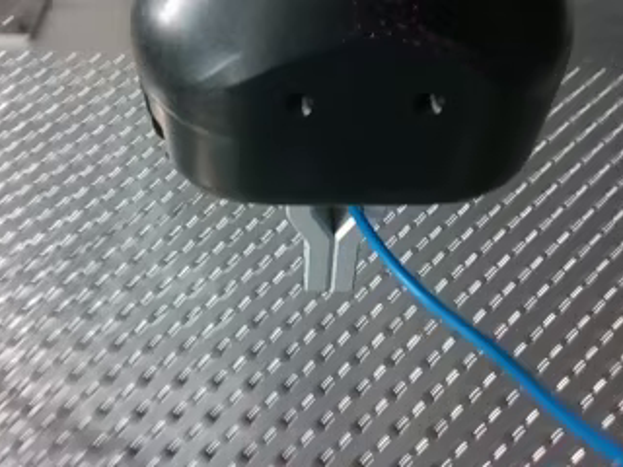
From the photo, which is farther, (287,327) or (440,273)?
(440,273)

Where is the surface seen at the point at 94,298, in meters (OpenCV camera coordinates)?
(-0.133, 0.040, 0.357)

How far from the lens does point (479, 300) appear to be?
36.0 centimetres

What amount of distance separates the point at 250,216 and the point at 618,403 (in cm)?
24.0

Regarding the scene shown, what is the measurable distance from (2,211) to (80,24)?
0.197 meters

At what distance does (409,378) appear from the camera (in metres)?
0.331

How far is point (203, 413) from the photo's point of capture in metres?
0.318

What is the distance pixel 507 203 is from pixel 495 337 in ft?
0.329

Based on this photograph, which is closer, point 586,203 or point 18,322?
point 18,322

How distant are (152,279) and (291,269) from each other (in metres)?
0.087

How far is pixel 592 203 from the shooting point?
402 mm

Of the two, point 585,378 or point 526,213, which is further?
point 526,213

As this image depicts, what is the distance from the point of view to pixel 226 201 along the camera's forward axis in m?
0.399

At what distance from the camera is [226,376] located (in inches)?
13.00

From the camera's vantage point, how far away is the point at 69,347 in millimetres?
339

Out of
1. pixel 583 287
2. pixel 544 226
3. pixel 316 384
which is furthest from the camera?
pixel 544 226

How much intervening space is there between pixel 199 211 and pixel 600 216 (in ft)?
0.864

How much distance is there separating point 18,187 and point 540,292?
0.350 metres

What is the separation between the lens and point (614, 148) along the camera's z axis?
43.0 centimetres

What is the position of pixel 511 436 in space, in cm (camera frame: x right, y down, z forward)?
(10.5, 10.7, 31.4)

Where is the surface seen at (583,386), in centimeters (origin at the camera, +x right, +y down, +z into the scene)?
(14.9, 8.4, 33.1)

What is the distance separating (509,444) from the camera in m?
0.312

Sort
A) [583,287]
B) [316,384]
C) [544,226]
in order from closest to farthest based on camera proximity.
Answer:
[316,384] → [583,287] → [544,226]
